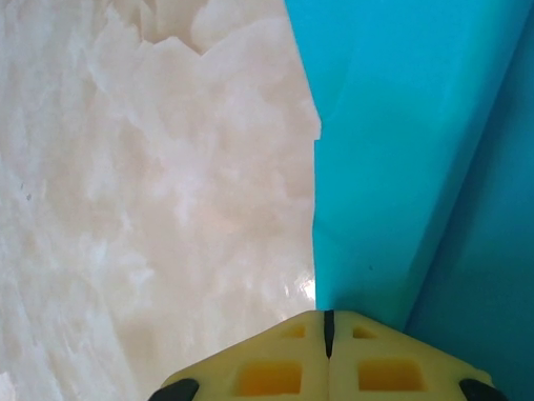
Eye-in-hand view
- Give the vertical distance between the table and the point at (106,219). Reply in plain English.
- It's 0 millimetres up.
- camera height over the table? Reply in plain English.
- The camera is at 81 millimetres.
